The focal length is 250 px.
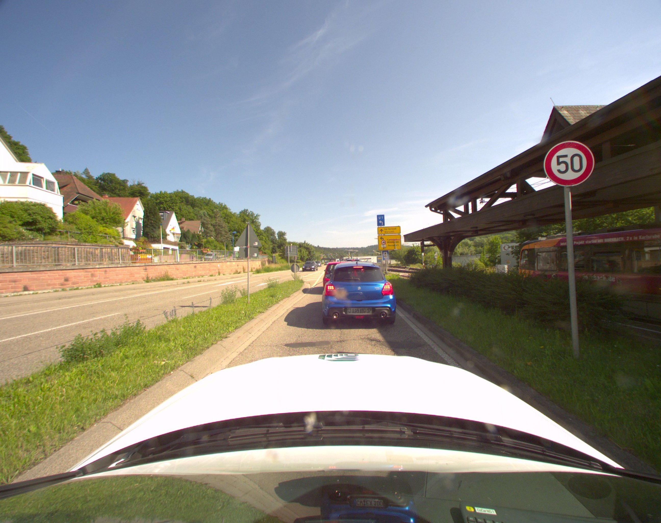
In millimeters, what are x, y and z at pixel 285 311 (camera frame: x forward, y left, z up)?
(7503, 1494, -1533)

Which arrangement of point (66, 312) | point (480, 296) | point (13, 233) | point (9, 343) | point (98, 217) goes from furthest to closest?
point (98, 217) → point (13, 233) → point (66, 312) → point (480, 296) → point (9, 343)

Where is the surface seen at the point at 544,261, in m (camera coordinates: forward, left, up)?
(16.62, -14.09, -0.11)

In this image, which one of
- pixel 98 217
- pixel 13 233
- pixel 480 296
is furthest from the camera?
pixel 98 217

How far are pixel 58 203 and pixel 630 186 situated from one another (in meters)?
39.7

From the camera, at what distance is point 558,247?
620 inches

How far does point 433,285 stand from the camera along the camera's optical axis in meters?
9.33

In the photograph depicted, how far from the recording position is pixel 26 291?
11.6 m

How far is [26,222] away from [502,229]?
94.8ft

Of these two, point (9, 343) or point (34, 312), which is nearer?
point (9, 343)

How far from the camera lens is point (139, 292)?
41.7ft

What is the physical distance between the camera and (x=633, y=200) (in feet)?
18.3

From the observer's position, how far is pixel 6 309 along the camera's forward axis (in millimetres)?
8391

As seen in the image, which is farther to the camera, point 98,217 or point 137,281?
point 98,217

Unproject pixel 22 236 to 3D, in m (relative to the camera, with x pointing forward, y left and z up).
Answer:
(16.38, 20.74, 1.52)

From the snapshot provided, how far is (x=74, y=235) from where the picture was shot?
20.4 m

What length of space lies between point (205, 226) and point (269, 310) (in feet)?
250

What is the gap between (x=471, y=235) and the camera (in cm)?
1306

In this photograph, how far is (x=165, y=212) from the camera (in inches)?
2676

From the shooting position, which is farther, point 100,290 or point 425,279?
point 100,290

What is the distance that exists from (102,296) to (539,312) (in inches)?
631

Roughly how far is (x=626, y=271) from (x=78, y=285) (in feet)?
93.3

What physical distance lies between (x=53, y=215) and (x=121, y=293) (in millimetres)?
12756
